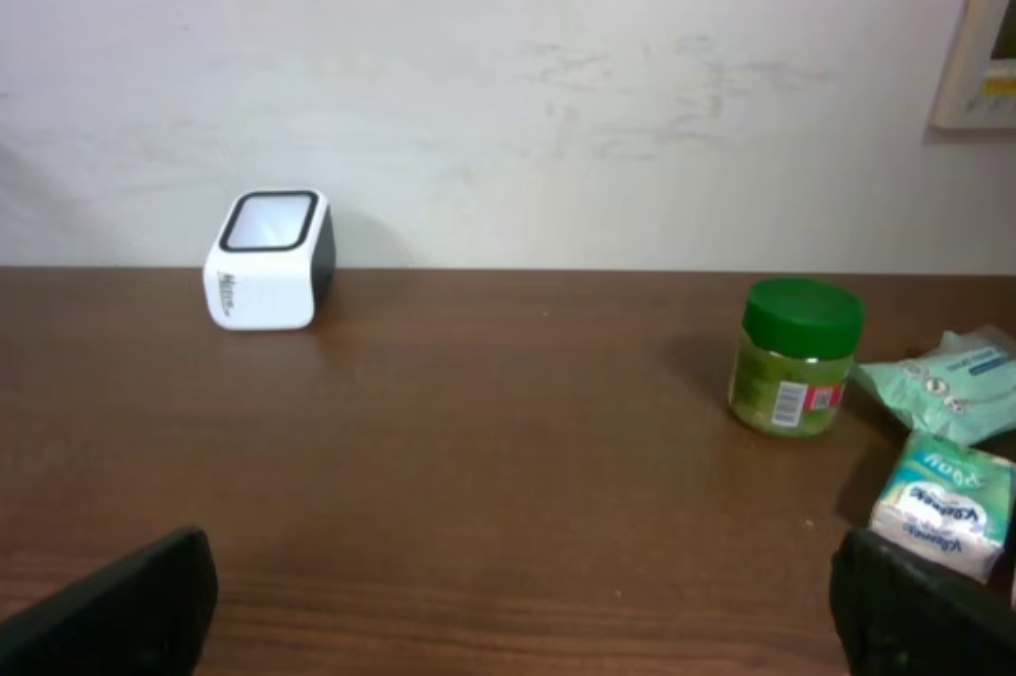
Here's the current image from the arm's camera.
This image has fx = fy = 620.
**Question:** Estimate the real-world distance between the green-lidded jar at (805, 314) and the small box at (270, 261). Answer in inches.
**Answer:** 15.8 in

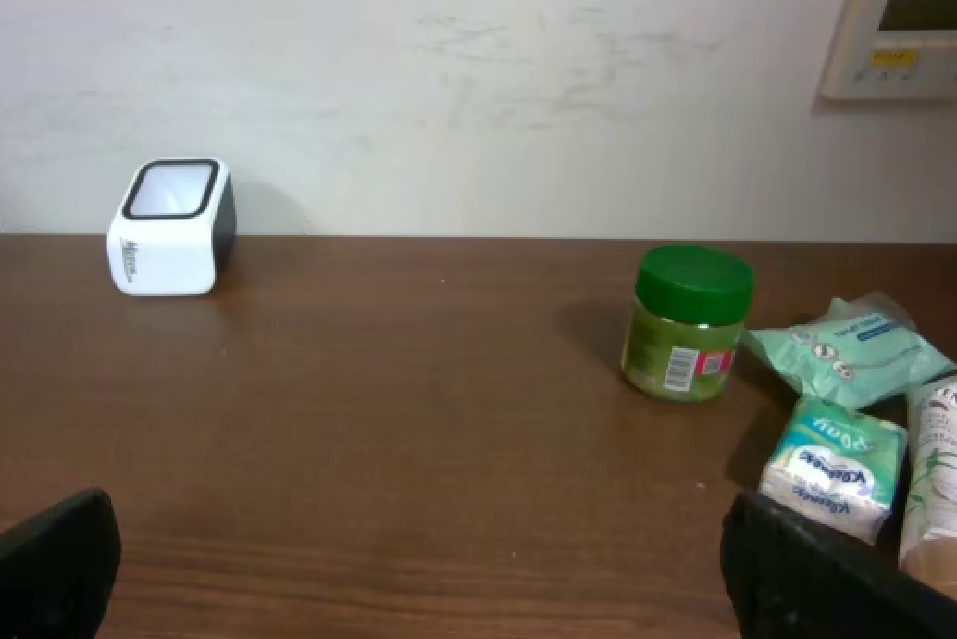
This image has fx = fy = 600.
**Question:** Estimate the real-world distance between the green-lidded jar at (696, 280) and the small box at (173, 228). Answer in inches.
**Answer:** 15.8 in

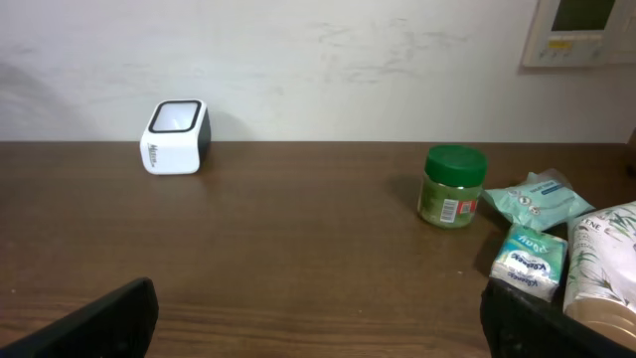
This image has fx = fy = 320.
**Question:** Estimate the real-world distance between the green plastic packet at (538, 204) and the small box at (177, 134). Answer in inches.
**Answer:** 19.7 in

